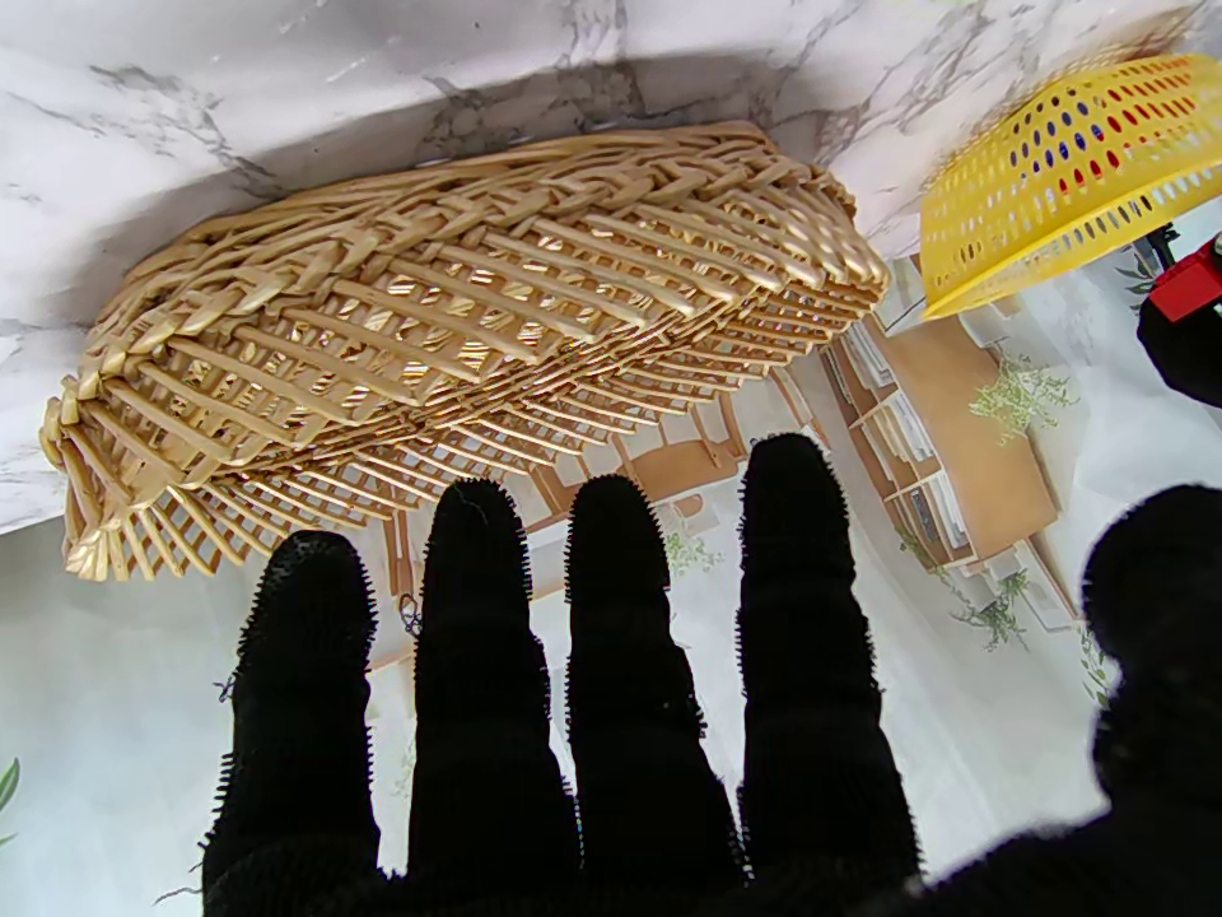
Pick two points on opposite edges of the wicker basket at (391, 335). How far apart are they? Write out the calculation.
Physical span ≈ 26.6 cm
Opposite edges: (44, 448), (850, 198)
Apparent span = sqrt((850 - 44)^2 + (448 - 198)^2) = 844 px
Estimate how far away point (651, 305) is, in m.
0.184
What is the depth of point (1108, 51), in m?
0.315
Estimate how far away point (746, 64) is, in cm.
21.8
